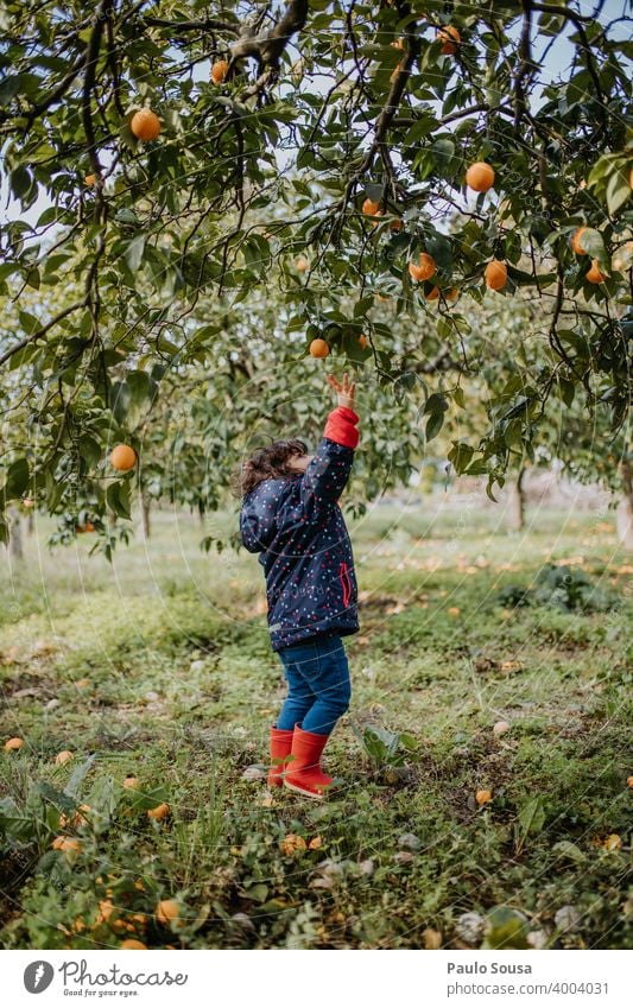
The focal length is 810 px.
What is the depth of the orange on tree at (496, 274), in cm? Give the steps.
Edges: (496, 259), (496, 292)
Physical span ≈ 7.0 cm
Apparent span = 292 - 259 = 33 px
Depth = focal length * physical span / apparent span = 810 * 7.0 / 33 = 171.8 cm
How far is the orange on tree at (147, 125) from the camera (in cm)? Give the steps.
Edges: (145, 108), (145, 142)
Physical span ≈ 6.5 cm
Apparent span = 142 - 108 = 34 px
Depth = focal length * physical span / apparent span = 810 * 6.5 / 34 = 154.9 cm
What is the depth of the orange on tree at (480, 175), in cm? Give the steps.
Edges: (480, 162), (480, 193)
Physical span ≈ 6.4 cm
Apparent span = 193 - 162 = 31 px
Depth = focal length * physical span / apparent span = 810 * 6.4 / 31 = 167.2 cm
